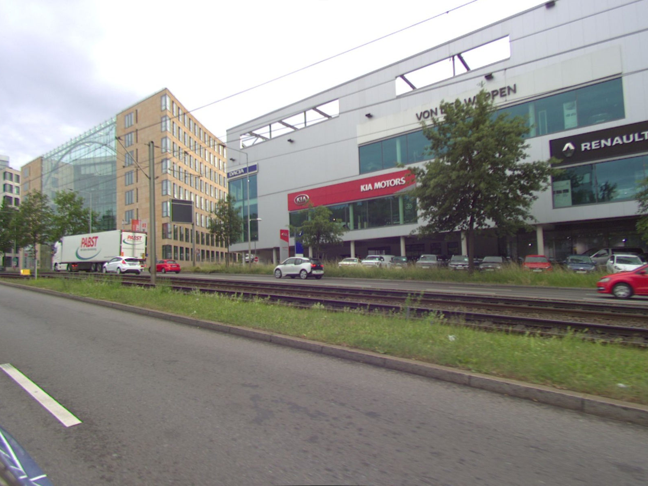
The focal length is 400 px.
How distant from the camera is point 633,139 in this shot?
27.3m

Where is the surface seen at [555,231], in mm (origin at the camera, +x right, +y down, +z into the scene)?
(22155, -1065, 38507)

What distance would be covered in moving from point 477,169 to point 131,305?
1878cm

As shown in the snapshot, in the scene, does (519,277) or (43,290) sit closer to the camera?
(43,290)

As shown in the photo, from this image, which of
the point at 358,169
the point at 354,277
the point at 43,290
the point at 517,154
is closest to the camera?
the point at 43,290

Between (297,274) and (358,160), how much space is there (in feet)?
59.0

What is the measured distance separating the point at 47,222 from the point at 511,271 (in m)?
77.6

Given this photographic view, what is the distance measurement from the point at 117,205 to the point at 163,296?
234 feet

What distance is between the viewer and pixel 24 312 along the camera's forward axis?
34.1ft

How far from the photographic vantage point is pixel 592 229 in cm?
4414

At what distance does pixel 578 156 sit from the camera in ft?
96.4

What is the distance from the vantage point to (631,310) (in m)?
10.1

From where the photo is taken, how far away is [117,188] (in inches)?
2943

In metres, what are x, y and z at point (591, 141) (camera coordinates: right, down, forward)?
(19.21, -7.03, 28.86)

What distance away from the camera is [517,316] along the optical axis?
28.0 feet

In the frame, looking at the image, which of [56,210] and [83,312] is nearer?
[83,312]

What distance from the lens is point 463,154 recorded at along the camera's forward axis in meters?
22.8

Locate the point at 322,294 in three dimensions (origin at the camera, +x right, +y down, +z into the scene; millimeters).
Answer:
(-40, 1798, 14627)

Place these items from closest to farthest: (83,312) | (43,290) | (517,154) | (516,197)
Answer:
1. (83,312)
2. (43,290)
3. (517,154)
4. (516,197)

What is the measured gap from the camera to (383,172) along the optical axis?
40.3 metres

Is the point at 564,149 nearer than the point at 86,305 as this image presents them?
No

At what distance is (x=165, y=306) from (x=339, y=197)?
3441cm

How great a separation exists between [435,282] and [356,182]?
64.1 feet
